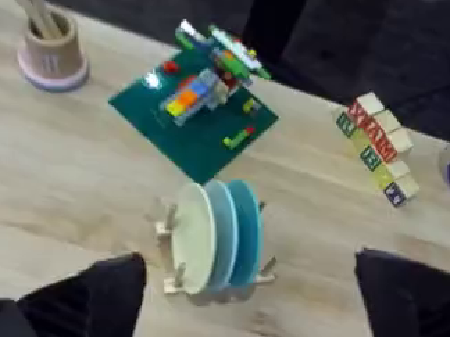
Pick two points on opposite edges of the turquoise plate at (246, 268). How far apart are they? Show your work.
Physical size: about 10.5 cm
Opposite edges: (243, 182), (246, 284)
Size in the image = sqrt((246 - 243)^2 + (284 - 182)^2) = 102 px
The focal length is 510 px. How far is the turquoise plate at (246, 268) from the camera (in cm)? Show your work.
Depth = focal length * physical size / size in the image = 510 * 10.5 / 102 = 52.5 cm
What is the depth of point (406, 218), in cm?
68.9
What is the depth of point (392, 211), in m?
0.687
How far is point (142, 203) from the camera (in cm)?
59.5
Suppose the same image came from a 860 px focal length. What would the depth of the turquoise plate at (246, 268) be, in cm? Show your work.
Depth = focal length * physical size / size in the image = 860 * 10.5 / 102 = 88.5 cm
